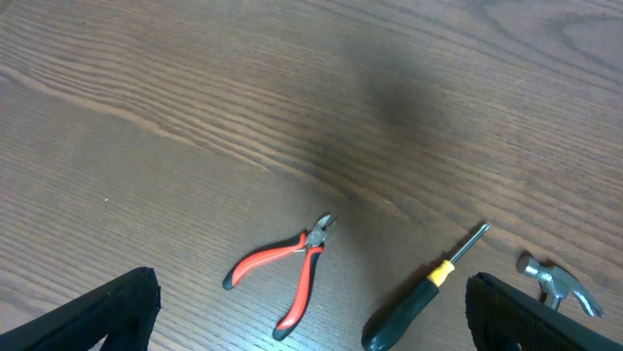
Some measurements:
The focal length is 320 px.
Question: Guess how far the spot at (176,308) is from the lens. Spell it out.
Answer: Eleven inches.

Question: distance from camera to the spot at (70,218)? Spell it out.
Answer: Twelve inches.

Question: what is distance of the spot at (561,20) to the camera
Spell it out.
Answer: Thirteen inches.

